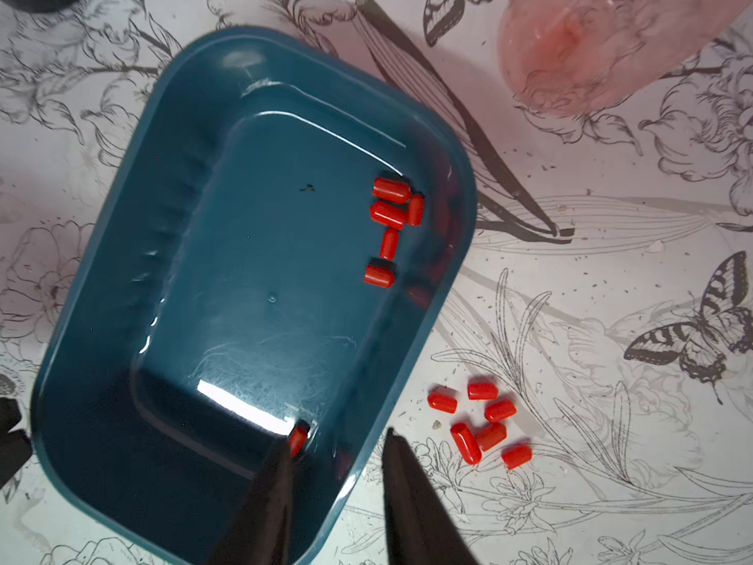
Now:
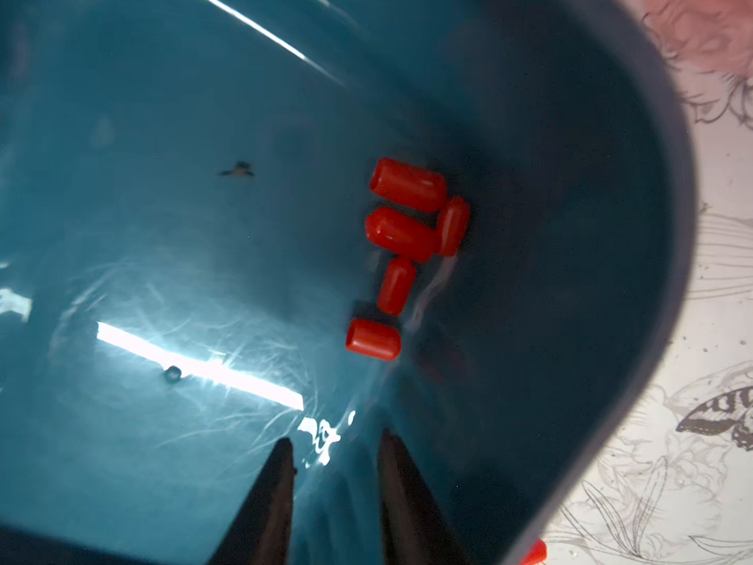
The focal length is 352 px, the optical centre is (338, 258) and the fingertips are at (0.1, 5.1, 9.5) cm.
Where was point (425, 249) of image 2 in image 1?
[402, 222]
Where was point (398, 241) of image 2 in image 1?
[388, 218]
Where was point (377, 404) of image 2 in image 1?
[387, 316]
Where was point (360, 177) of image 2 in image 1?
[367, 187]
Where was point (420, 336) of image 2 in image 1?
[405, 274]
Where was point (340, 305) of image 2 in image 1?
[362, 257]
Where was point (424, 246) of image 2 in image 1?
[401, 220]
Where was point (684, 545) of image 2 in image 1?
[674, 477]
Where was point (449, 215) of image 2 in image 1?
[413, 203]
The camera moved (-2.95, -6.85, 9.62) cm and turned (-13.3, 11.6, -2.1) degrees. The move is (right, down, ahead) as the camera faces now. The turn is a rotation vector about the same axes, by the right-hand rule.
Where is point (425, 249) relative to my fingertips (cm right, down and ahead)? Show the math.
Same point in image 1: (402, 222)
Lens distortion: small
Without the rotation = (402, 222) rotated by (13.3, -11.6, 2.1) degrees = (334, 138)
Shift in y = 138 - 249 = -111 px
Pixels from centre = 138 - 258 = -120 px
Depth = (focal length * move down - pixels from centre * move ahead) / shift = (352 * (-6.85) - (-120) * 9.62) / (-111) = (-2411.2 - (-1154.4)) / (-111) = -1256.8 / (-111) = 11.3 cm
Right of the camera = (x - centre x) * depth / focal length = (425 - 338) * 11.3 / 352 = 2.8 cm
Down from the camera = (y - centre y) * depth / focal length = (249 - 258) * 11.3 / 352 = -0.3 cm
From the fingertips = (right, down, depth) - fingertips = (2.8, -0.3, 11.3) - (0.1, 5.1, 9.5) = (2.7, -5.4, 1.8) cm
Between the fingers? no
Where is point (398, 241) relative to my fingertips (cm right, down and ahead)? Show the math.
Same point in image 1: (388, 218)
Lens distortion: small
Without the rotation = (388, 218) rotated by (13.3, -11.6, 2.1) degrees = (320, 133)
Shift in y = 133 - 241 = -108 px
Pixels from centre = 133 - 258 = -125 px
Depth = (focal length * move down - pixels from centre * move ahead) / shift = (352 * (-6.85) - (-125) * 9.62) / (-108) = (-2411.2 - (-1202.5)) / (-108) = -1208.7 / (-108) = 11.2 cm
Right of the camera = (x - centre x) * depth / focal length = (398 - 338) * 11.2 / 352 = 1.9 cm
Down from the camera = (y - centre y) * depth / focal length = (241 - 258) * 11.2 / 352 = -0.5 cm
From the fingertips = (right, down, depth) - fingertips = (1.9, -0.5, 11.2) - (0.1, 5.1, 9.5) = (1.8, -5.6, 1.7) cm
Between the fingers? no
